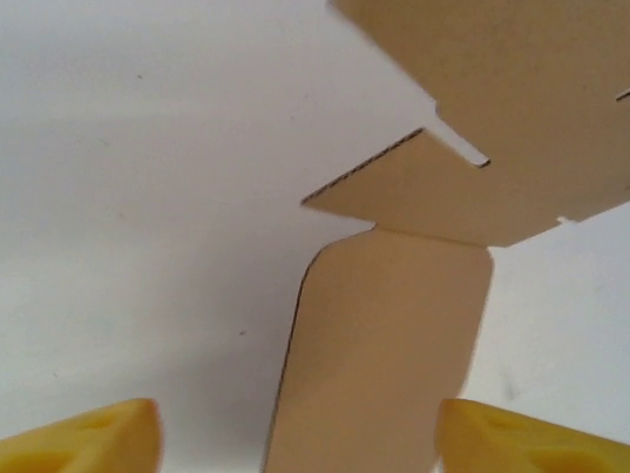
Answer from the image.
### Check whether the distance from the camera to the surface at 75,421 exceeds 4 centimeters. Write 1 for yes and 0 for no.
1

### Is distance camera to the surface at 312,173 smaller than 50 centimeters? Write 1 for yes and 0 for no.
1

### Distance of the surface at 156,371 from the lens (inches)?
8.4

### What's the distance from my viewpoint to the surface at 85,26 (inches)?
8.7

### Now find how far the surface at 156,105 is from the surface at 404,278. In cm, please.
17.8

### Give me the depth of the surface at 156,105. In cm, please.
23.3

